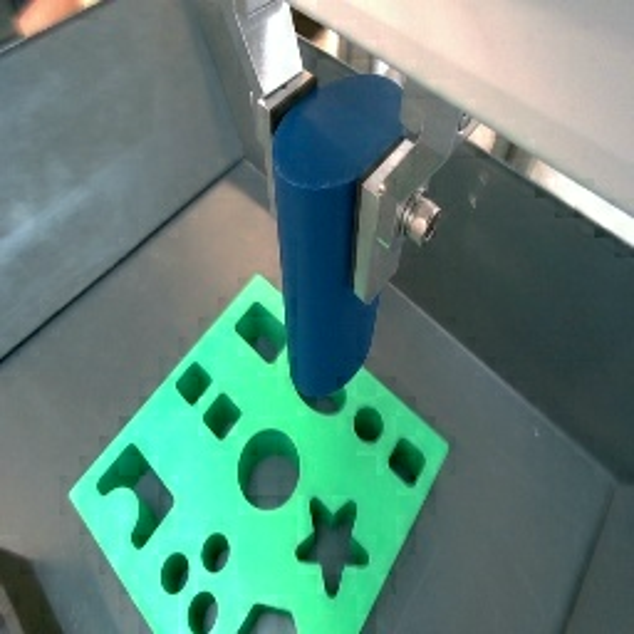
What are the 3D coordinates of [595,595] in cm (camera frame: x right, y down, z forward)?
(23.1, 16.9, 31.0)

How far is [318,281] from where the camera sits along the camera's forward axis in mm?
133

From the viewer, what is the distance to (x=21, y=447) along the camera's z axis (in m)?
0.385

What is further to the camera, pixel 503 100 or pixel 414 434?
pixel 414 434

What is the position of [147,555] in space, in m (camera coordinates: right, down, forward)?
(-0.126, 0.139, 0.297)

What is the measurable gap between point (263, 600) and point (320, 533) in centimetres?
7.2

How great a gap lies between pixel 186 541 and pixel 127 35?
431mm

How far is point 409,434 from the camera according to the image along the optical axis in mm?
338

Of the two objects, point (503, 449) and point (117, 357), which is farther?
point (117, 357)

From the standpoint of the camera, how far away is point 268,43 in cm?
11.9

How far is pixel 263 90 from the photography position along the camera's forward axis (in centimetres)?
12.5

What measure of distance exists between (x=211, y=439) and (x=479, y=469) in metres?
0.255

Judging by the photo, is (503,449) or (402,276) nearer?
(503,449)

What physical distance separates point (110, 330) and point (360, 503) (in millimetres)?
319

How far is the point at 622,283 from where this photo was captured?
286 millimetres

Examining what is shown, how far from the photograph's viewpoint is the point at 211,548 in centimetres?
31.3

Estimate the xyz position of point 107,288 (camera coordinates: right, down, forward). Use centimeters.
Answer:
(-24.8, -2.6, 47.1)

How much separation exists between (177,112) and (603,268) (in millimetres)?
485

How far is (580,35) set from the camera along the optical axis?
0.187 ft

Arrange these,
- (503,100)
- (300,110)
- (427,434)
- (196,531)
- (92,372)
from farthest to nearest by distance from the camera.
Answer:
1. (92,372)
2. (427,434)
3. (196,531)
4. (300,110)
5. (503,100)

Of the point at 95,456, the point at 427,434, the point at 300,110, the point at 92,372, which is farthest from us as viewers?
the point at 92,372

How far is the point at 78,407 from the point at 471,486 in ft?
1.324

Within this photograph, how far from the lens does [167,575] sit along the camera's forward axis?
0.983 ft
